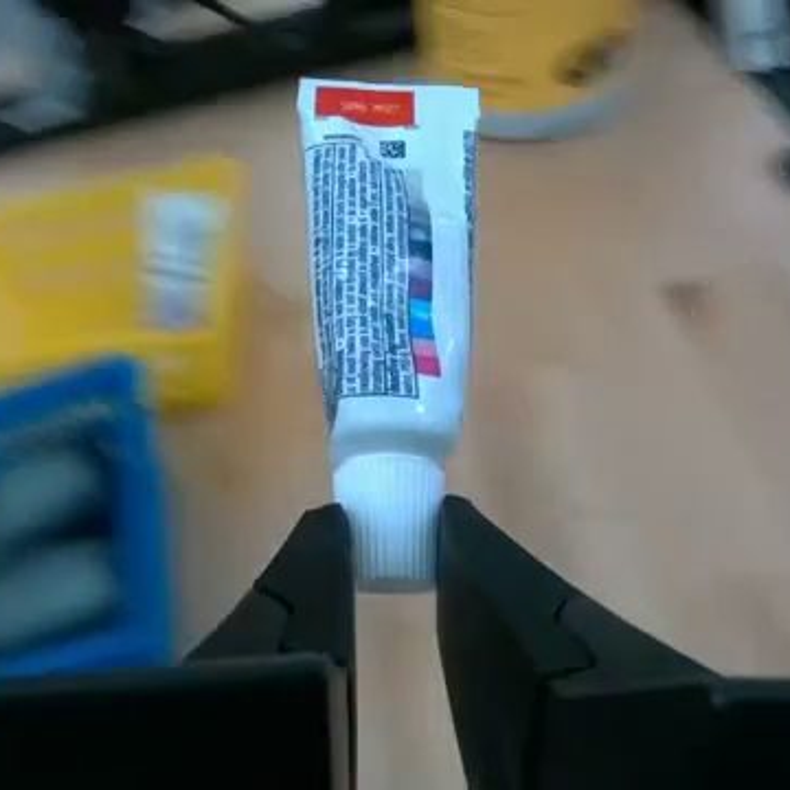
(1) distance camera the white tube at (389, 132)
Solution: About 13 cm.
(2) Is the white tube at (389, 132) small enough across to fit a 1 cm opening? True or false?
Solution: False.
